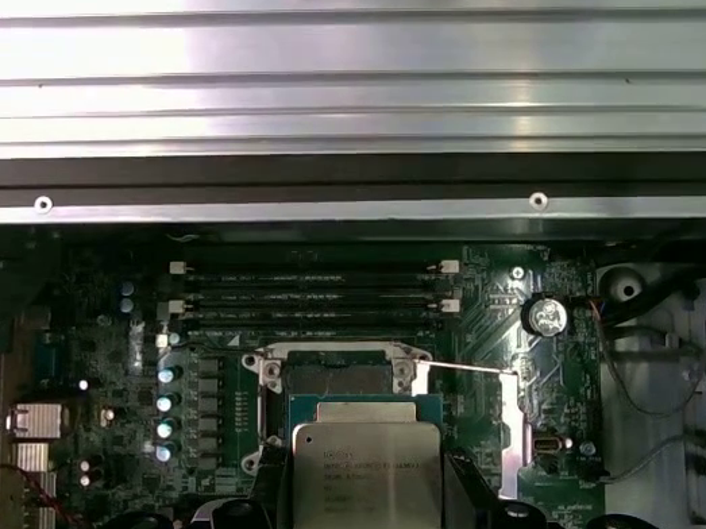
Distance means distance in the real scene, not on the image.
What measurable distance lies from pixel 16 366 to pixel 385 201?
0.227m

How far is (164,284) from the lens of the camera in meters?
0.289

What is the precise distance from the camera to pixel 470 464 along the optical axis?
138 mm

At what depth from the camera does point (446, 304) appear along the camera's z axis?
0.909 ft

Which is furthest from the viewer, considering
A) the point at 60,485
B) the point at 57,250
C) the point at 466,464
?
the point at 60,485

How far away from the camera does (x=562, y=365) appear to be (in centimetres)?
29.4

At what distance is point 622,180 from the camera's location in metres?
0.148

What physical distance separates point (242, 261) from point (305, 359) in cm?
6.4

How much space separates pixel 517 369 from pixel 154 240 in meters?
0.210

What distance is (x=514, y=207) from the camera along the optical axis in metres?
0.147

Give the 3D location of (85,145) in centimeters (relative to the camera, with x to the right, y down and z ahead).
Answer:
(-16.4, -7.3, 32.0)

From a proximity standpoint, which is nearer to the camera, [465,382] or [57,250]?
[57,250]

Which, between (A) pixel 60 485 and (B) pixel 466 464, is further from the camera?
(A) pixel 60 485

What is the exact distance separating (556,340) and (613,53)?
0.180m

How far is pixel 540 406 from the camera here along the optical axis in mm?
292

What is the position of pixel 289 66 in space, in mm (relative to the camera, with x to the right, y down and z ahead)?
(-39, -121, 324)

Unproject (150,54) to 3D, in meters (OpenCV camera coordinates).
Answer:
(-0.126, -0.130, 0.324)

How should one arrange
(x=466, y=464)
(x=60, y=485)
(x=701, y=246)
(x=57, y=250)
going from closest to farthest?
(x=466, y=464), (x=57, y=250), (x=60, y=485), (x=701, y=246)

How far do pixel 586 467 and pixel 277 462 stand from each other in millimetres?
215

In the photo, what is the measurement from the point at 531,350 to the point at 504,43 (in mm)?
185

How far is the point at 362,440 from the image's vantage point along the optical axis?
0.148 metres

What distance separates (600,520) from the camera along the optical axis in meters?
0.105

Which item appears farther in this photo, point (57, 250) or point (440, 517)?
point (57, 250)
